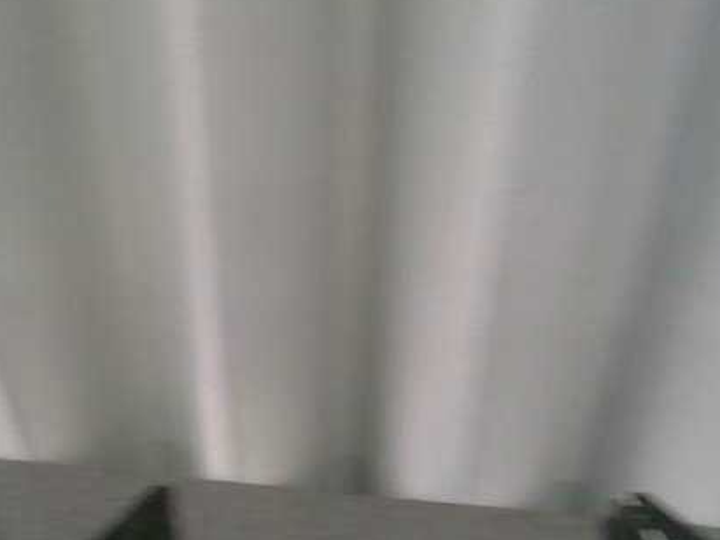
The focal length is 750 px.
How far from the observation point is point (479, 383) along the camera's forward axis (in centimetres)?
45.1

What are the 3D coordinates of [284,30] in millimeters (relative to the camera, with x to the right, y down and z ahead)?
(-37, -114, 365)

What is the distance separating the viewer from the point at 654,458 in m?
0.496

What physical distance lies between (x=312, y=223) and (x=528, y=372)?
161 mm

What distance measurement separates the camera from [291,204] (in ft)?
1.357

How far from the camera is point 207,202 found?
1.271 ft

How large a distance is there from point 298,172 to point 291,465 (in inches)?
8.63

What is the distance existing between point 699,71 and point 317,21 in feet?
0.645

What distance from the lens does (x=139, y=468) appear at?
1.768 feet

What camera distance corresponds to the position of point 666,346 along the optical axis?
0.461 metres

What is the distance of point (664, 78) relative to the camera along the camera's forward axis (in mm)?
398

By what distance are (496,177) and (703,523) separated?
0.303 meters

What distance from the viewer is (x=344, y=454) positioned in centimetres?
52.8

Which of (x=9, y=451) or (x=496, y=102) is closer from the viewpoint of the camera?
(x=496, y=102)

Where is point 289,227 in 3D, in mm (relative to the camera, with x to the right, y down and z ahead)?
(-40, -24, 420)

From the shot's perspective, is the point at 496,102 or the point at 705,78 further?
the point at 705,78

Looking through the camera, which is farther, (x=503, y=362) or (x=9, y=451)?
(x=9, y=451)

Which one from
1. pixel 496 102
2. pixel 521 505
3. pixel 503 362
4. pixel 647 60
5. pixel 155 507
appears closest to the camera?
pixel 155 507

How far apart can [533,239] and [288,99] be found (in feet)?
0.491

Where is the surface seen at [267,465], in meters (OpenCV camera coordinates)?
(-0.065, 0.136, 0.508)

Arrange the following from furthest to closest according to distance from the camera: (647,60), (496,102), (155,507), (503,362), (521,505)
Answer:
(521,505) → (503,362) → (647,60) → (496,102) → (155,507)

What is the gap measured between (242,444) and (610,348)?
0.817 ft

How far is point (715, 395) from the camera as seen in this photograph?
0.456m
